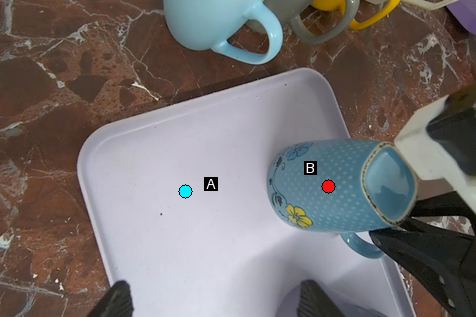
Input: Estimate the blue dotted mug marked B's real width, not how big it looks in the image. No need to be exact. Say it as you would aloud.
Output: three inches
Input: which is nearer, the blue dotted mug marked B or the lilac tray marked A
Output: the blue dotted mug
